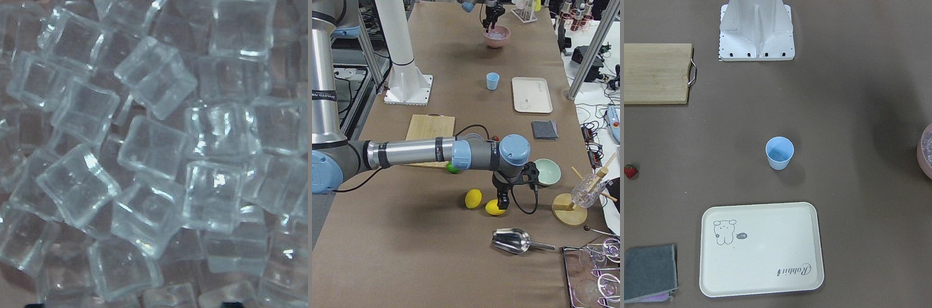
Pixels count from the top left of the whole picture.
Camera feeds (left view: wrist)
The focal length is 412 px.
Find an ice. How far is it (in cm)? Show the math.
Pixel: (148, 123)
Endpoints: (126, 138), (180, 159)
Apparent span = sqrt((180 - 126)^2 + (159 - 138)^2) = 58 px
Physical span ≈ 2.3 cm
Depth = focal length * physical span / apparent span = 412 * 2.3 / 58 = 16.3 cm
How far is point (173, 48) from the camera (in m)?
0.167
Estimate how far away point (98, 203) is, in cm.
16.0
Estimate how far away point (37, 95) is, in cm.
17.0
